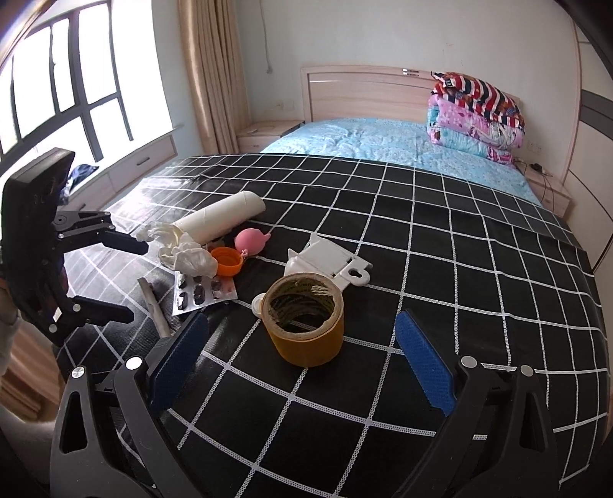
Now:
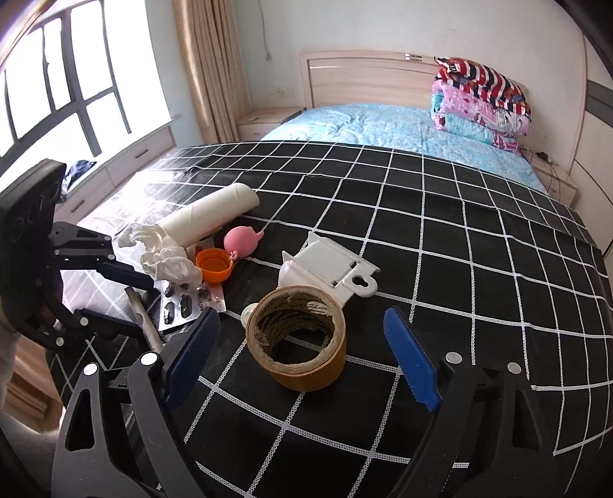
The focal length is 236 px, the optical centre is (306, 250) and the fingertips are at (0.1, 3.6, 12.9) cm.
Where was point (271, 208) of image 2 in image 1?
[275, 215]
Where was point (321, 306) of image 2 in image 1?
[323, 289]
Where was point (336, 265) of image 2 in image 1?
[334, 260]
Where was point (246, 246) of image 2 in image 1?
[254, 245]
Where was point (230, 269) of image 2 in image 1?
[241, 264]
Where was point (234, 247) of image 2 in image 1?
[244, 246]
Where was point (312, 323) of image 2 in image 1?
[314, 308]
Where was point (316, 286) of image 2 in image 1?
[318, 274]
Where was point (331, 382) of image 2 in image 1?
[331, 358]
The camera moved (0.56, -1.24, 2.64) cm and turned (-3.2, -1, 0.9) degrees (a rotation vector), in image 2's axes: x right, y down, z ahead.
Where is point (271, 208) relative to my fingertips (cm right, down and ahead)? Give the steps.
In image 1: (275, 215)
Lens distortion: small
Without the rotation = (275, 215) rotated by (3.2, 1, -0.9) degrees = (278, 202)
Parallax in x = 278 - 271 = 7 px, too small to triangulate
Depth by eye ~ 24.5 cm
Right of the camera = (x - centre x) * depth / focal length = (271 - 306) * 24.5 / 236 = -3.6 cm
Down from the camera = (y - centre y) * depth / focal length = (208 - 250) * 24.5 / 236 = -4.4 cm
From the fingertips = (right, down, depth) - fingertips = (-3.6, -4.4, 24.5) - (0.1, 3.6, 12.9) = (-3.7, -8.0, 11.6) cm
Would the fingertips close on that exact spot? no
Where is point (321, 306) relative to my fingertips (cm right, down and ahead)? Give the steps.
In image 1: (323, 289)
Lens distortion: small
Without the rotation = (323, 289) rotated by (3.2, 1, -0.9) degrees = (328, 275)
Parallax in y = 275 - 306 = -31 px
Pixels from centre = 275 - 250 = 25 px
Depth = (focal length * move down - pixels from centre * move ahead) / parallax = (236 * (-1.24) - 25 * 2.64) / (-31) = (-292.64 - 66) / (-31) = -358.64 / (-31) = 11.6 cm
Right of the camera = (x - centre x) * depth / focal length = (321 - 306) * 11.6 / 236 = 0.7 cm
Down from the camera = (y - centre y) * depth / focal length = (306 - 250) * 11.6 / 236 = 2.8 cm
From the fingertips = (right, down, depth) - fingertips = (0.7, 2.8, 11.6) - (0.1, 3.6, 12.9) = (0.6, -0.8, -1.3) cm
Would the fingertips close on that exact spot? maybe
